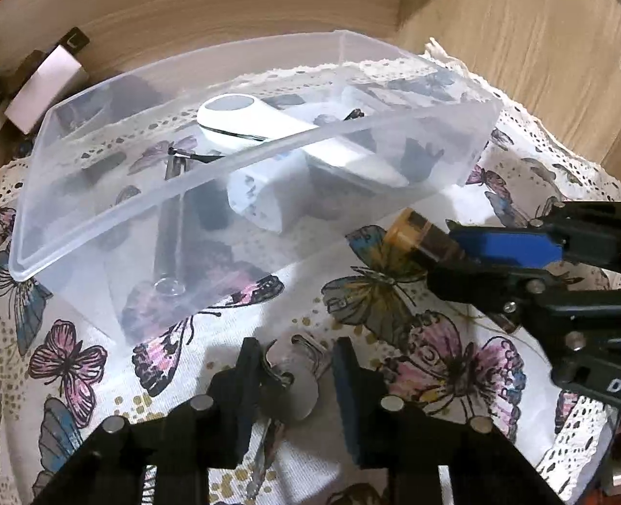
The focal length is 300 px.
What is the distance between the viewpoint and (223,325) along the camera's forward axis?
124 mm

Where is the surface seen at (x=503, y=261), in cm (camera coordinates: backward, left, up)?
(-12.1, -9.2, -0.3)

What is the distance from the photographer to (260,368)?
0.108 metres

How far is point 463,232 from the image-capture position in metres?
0.130

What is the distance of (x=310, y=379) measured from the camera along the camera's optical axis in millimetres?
111

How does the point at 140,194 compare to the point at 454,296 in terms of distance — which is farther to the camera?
the point at 454,296

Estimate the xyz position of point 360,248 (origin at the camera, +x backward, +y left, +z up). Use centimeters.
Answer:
(-15.8, -2.7, 0.2)

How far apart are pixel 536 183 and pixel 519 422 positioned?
206 millimetres

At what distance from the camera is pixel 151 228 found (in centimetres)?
7.7

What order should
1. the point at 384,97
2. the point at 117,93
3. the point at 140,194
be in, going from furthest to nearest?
the point at 384,97, the point at 117,93, the point at 140,194

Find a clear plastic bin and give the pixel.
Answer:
[249, 153]

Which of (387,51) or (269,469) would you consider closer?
(269,469)

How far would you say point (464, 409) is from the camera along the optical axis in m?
0.108

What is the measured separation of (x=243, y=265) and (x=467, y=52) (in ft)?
1.306

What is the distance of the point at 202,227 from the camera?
0.091m

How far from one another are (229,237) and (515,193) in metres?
0.237

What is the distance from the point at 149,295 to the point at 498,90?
0.408 meters

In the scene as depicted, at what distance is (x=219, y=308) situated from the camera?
129 mm
